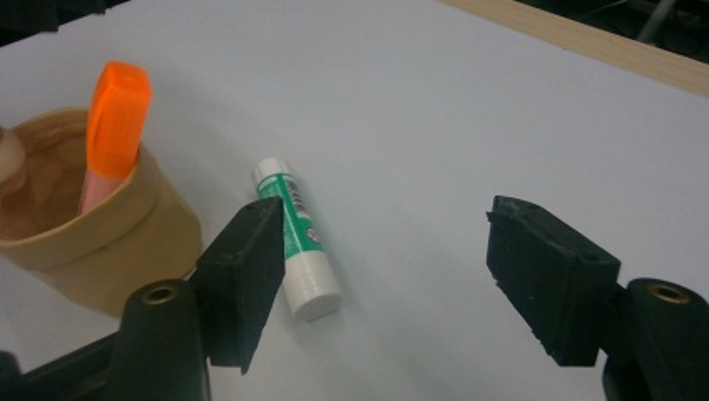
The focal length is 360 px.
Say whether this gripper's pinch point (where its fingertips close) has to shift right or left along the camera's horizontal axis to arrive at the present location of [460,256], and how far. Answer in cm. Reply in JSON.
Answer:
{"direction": "right", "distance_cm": 5.1}

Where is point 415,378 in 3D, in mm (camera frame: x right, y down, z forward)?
(28, 82, 166)

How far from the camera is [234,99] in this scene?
29.6 centimetres

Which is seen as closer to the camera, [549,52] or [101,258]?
[101,258]

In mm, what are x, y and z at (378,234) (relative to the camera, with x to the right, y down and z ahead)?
(15, 21, 213)

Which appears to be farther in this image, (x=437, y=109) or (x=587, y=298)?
(x=437, y=109)

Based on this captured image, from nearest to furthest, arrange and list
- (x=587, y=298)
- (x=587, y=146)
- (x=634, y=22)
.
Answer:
1. (x=587, y=298)
2. (x=587, y=146)
3. (x=634, y=22)

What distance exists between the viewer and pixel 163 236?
171 mm

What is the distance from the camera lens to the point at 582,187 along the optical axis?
22.8 cm

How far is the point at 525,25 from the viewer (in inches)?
15.16

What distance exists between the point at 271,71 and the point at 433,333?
25.2 cm

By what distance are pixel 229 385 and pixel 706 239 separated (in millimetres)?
265

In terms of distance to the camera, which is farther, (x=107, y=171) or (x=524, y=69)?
(x=524, y=69)

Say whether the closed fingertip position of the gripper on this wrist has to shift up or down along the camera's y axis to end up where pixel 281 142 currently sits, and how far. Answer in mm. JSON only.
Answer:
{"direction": "up", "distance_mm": 48}

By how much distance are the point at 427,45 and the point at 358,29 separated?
0.071 m

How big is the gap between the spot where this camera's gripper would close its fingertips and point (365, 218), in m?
0.108

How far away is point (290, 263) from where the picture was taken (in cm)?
17.7

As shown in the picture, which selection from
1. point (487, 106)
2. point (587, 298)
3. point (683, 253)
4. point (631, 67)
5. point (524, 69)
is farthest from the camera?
point (631, 67)

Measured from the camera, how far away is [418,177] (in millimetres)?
238

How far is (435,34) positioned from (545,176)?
0.185 m

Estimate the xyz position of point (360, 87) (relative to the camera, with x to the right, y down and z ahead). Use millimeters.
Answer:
(6, -92, 298)

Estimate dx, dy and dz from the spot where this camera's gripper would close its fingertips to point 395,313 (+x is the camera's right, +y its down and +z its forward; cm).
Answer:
(1.2, 5.1, 7.2)

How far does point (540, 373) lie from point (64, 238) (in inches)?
8.07

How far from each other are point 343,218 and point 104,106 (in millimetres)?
132

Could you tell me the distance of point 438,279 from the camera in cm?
19.4

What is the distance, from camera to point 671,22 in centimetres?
142.7

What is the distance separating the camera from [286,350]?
0.176 meters
